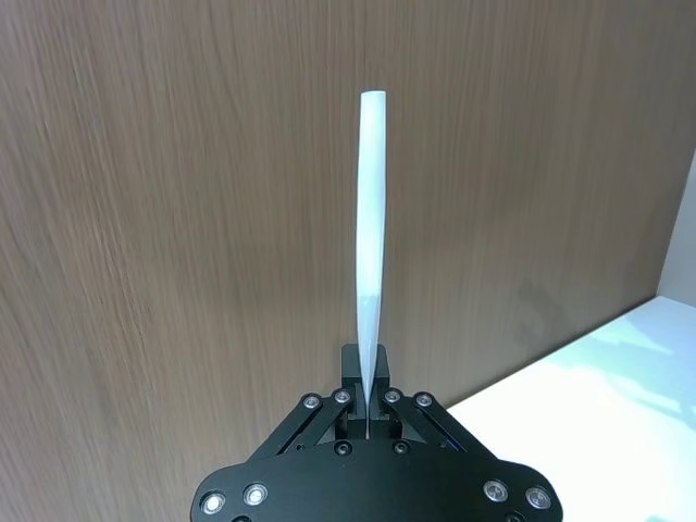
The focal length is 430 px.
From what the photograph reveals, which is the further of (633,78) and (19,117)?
(633,78)

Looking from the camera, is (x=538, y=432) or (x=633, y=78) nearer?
(x=538, y=432)

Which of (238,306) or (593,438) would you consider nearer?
(238,306)

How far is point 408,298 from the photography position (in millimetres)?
374

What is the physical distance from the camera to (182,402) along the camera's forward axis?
11.25 inches

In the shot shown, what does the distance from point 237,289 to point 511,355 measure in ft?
1.165

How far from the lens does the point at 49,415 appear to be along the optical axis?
242 mm

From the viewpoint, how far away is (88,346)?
9.51 inches

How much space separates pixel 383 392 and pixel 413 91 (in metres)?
0.232

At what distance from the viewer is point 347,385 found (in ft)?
0.533

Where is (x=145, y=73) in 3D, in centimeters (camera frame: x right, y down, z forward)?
(-10.2, -9.6, 21.5)

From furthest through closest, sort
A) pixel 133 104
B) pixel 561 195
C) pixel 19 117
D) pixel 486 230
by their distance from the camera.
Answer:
pixel 561 195 → pixel 486 230 → pixel 133 104 → pixel 19 117

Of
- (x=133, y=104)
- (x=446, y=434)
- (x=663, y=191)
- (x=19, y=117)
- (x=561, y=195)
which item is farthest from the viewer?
(x=663, y=191)

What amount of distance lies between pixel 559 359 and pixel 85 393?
20.03 inches

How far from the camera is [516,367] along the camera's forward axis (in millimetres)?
514

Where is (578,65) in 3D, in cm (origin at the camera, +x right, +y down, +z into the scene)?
(21.9, -18.7, 40.1)

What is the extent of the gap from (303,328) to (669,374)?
46.6 centimetres

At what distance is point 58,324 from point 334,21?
0.237 metres

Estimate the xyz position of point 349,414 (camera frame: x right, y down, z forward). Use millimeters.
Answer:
(1, 55, 154)

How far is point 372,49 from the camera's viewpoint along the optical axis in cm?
28.1

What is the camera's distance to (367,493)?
11.7 cm

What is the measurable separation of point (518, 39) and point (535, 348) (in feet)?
1.157

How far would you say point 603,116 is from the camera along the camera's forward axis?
450 mm
